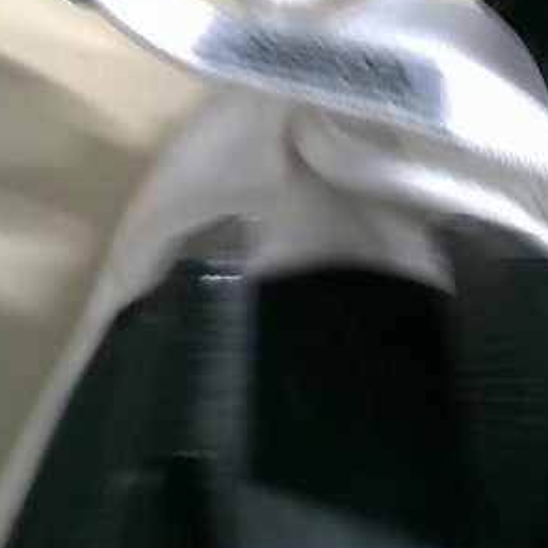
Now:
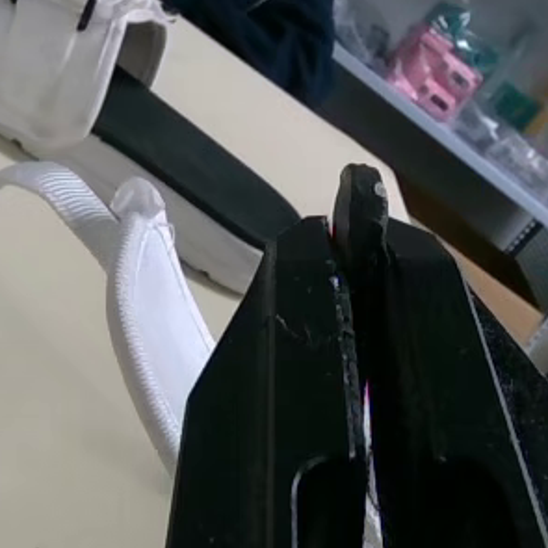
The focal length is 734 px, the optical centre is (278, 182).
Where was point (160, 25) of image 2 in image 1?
out of view
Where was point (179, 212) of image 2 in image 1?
out of view
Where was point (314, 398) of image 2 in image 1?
on the gripper
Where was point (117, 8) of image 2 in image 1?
out of view
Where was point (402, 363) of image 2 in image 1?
on the gripper
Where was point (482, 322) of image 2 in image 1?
on the gripper
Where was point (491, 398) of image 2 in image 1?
on the gripper
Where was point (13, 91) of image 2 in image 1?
out of view
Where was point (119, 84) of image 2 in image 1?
out of view
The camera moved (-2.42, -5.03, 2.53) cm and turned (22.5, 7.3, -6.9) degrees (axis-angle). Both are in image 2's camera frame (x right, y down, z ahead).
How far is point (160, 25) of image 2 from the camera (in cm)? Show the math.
Match in image 1: out of view, so can't triangulate
Estimated depth ≈ 34.9 cm
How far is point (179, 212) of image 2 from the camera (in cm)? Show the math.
Match in image 1: out of view, so can't triangulate
Estimated depth ≈ 31.1 cm
